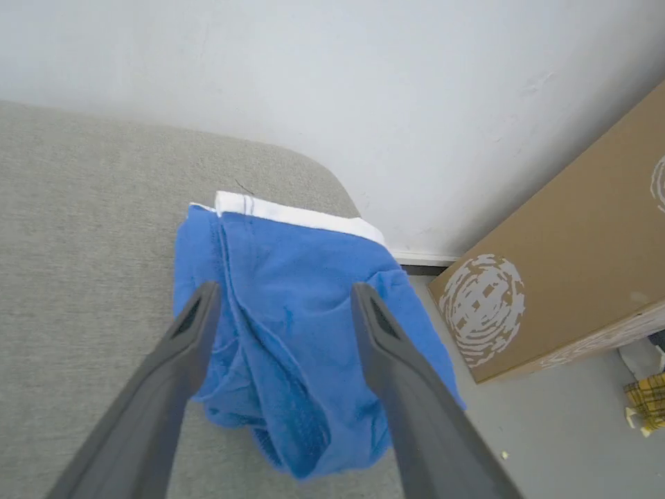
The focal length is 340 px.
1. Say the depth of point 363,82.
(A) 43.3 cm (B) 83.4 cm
A
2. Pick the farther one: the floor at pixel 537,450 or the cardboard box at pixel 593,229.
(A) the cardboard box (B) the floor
B
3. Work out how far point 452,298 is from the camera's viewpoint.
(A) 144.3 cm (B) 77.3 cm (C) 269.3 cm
B
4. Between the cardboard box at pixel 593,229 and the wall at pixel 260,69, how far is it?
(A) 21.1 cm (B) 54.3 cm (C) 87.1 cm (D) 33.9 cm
B
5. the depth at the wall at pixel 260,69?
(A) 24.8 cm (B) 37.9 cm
B
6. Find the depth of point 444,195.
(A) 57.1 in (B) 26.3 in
B
